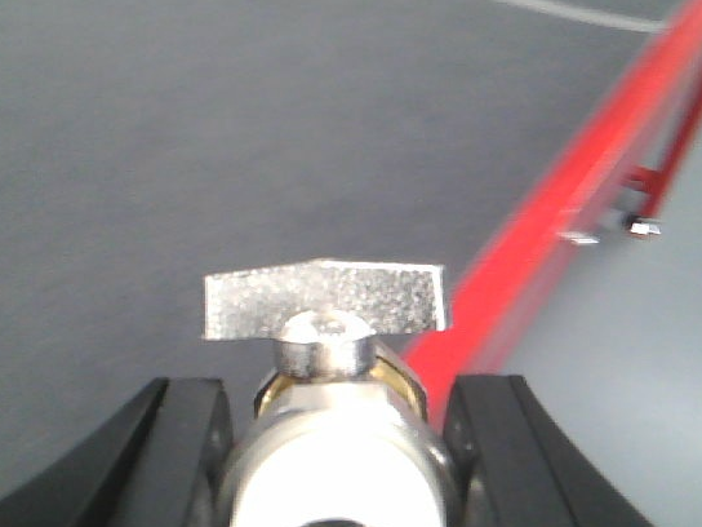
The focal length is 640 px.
Distance from the red edge rail at pixel (x=547, y=199) to the belt at pixel (x=121, y=122)? Round it. Tell me briefly. -> Estimated: 38cm.
For this image, is the red edge rail at pixel (x=547, y=199) less than 32cm away from the camera? -> No
The belt at pixel (x=121, y=122) is how far from the camera? Round it. Tell me briefly. -> 58cm or so.
I wonder if the spot at (x=245, y=231) is further away from the camera than the spot at (x=129, y=519). -> Yes
I wonder if the metal valve at pixel (x=336, y=456) is further away from the camera than the spot at (x=309, y=103). -> No
